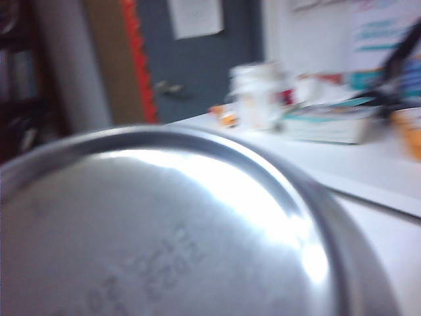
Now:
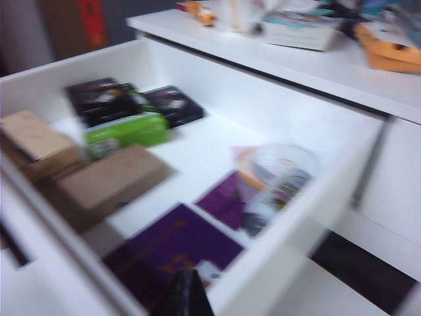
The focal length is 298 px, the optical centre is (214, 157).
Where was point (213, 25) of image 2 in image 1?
[235, 125]
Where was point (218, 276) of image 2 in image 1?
out of view
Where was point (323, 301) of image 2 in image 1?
out of view
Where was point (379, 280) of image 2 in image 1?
out of view
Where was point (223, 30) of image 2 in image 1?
[245, 129]
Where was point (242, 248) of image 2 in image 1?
out of view
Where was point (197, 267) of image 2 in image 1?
out of view
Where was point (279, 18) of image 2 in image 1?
[302, 113]
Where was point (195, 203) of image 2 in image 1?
out of view
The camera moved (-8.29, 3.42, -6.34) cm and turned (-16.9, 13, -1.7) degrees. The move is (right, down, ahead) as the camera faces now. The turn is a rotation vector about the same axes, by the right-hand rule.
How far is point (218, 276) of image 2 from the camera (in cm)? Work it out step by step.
Match in image 1: out of view, so can't triangulate
Estimated depth ≈ 33.1 cm
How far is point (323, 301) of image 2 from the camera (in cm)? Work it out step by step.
Match in image 1: out of view, so can't triangulate
Estimated depth ≈ 51.1 cm
